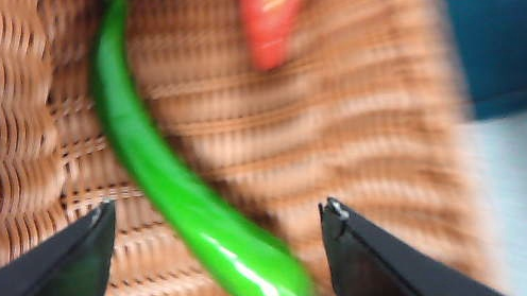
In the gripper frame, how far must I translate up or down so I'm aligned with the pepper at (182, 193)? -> It's 26 mm down.
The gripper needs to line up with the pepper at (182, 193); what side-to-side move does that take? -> It comes to 16 mm left.
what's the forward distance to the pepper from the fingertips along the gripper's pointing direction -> Still 59 mm.
